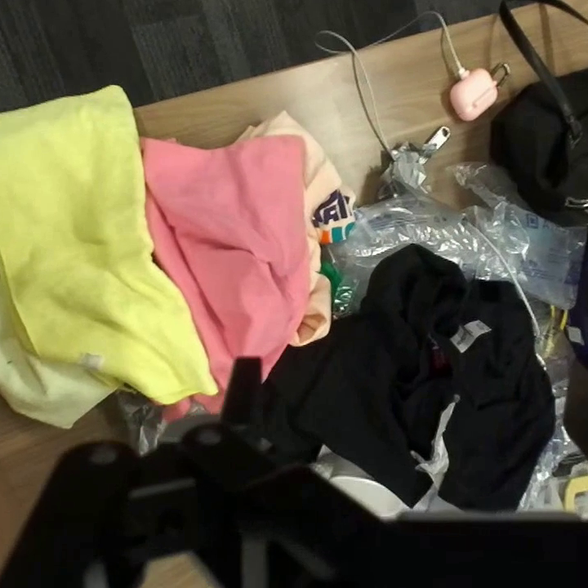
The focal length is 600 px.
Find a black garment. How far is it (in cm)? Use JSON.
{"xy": [399, 368], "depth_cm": 63.8}
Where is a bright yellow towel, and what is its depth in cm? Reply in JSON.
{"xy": [65, 228], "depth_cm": 58.3}
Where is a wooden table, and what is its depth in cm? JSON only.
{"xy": [334, 91], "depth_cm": 72.6}
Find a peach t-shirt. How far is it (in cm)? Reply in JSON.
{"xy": [314, 162], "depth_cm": 65.4}
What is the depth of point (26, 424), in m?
0.612
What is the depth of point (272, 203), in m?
0.602
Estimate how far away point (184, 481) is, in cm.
11.0
